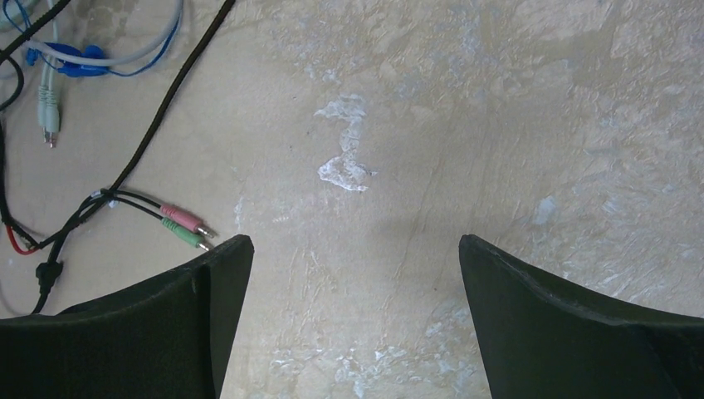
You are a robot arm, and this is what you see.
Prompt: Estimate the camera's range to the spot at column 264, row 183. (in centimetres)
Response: I'd say 23.9 centimetres.

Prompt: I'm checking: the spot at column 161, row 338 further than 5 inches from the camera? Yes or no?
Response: No.

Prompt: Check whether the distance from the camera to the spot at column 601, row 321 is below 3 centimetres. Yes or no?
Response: No.

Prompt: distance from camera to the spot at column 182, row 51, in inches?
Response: Estimated at 10.2 inches.

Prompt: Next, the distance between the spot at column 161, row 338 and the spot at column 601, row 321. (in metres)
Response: About 0.091 metres, straight-line.

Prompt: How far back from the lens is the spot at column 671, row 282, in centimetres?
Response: About 16.7 centimetres.

